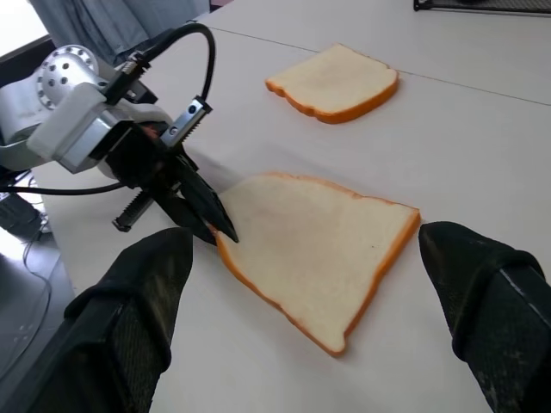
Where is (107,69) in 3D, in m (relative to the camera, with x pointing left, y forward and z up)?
(0.126, 0.258, 0.105)

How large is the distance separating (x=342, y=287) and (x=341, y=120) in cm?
18.5

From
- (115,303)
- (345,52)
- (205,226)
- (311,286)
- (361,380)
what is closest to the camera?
(115,303)

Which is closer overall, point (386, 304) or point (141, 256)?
point (141, 256)

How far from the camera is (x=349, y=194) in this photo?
25.5 cm

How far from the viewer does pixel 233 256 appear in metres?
0.247

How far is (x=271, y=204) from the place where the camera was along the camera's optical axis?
266 millimetres

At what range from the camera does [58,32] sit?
116.3cm

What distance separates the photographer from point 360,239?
229 mm

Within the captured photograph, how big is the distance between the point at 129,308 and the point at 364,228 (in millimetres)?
192

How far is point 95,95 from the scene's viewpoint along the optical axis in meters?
0.209

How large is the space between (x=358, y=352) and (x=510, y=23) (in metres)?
0.396

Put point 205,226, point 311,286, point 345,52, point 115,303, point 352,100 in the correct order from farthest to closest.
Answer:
point 345,52 → point 352,100 → point 205,226 → point 311,286 → point 115,303

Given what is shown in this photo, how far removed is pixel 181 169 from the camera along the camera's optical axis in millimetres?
254

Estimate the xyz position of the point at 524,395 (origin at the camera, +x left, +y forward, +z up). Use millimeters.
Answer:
(-45, 60, -34)

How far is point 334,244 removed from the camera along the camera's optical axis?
233 mm

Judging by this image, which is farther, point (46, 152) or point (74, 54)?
point (74, 54)

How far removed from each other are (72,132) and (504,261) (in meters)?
0.223

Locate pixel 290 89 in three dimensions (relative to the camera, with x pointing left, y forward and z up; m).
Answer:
(-0.022, 0.385, 0.133)

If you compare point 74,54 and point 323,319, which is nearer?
point 323,319

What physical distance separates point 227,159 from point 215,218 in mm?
108

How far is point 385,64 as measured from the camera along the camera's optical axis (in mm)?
366

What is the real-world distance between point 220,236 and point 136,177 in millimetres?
73
